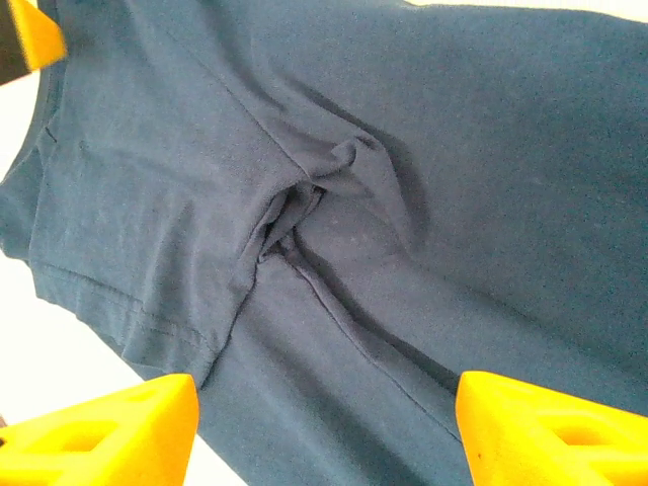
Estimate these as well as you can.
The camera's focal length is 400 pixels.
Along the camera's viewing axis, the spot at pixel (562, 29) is 0.129 metres out.
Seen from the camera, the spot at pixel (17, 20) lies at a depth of 0.181 metres.
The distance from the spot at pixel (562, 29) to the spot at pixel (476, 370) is 0.118 metres.
